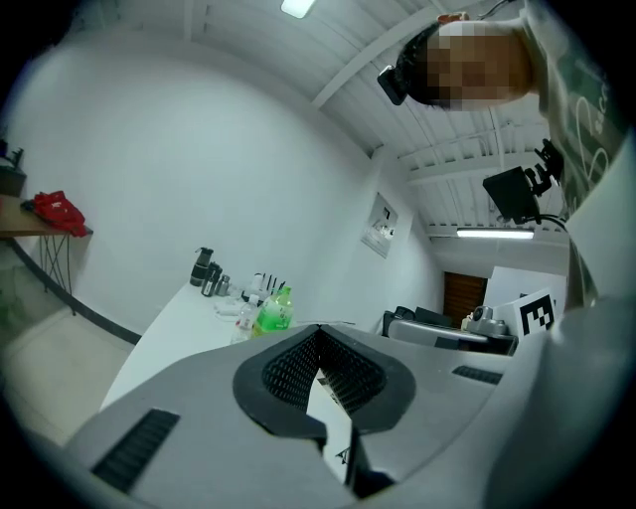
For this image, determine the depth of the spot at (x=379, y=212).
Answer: Around 1.48 metres.
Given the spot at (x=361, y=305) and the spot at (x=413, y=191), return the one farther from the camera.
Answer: The spot at (x=413, y=191).
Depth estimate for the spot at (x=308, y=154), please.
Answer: Around 1.24 metres.
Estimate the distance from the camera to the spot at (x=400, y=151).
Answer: Around 1.56 metres.
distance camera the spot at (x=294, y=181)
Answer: Around 1.21 metres.
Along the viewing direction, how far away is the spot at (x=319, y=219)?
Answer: Around 1.37 metres.
